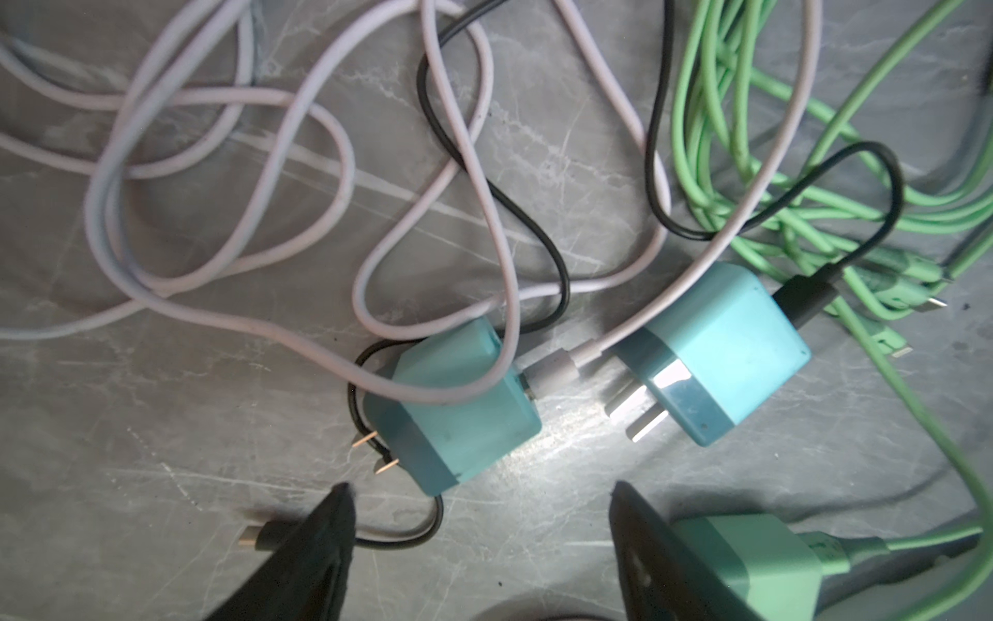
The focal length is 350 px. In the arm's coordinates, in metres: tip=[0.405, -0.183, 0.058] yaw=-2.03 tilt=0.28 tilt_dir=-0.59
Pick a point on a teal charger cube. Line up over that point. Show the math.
Teal charger cube: pixel (715, 354)
Going straight down, the gripper lands at: (478, 463)
Error right in the picture: about 0.073 m
Error up in the picture: about 0.033 m
Picture right, in the arm's axes = (cos(yaw), sin(yaw)) = (cos(-2.03), sin(-2.03)) = (-0.443, -0.896)
Picture up, in the arm's axes = (-sin(yaw), cos(yaw)) = (0.896, -0.443)
Move = error right * picture right + error up * picture up = 0.073 * (-0.443, -0.896) + 0.033 * (0.896, -0.443) = (-0.003, -0.080) m
Target = tip + move = (0.405, -0.183) + (-0.003, -0.080) = (0.402, -0.263) m
Length of the move = sqrt((-0.003)^2 + (-0.080)^2) = 0.080 m
Lined up before the move (within 0.02 m)? 0.080 >= 0.02, so no
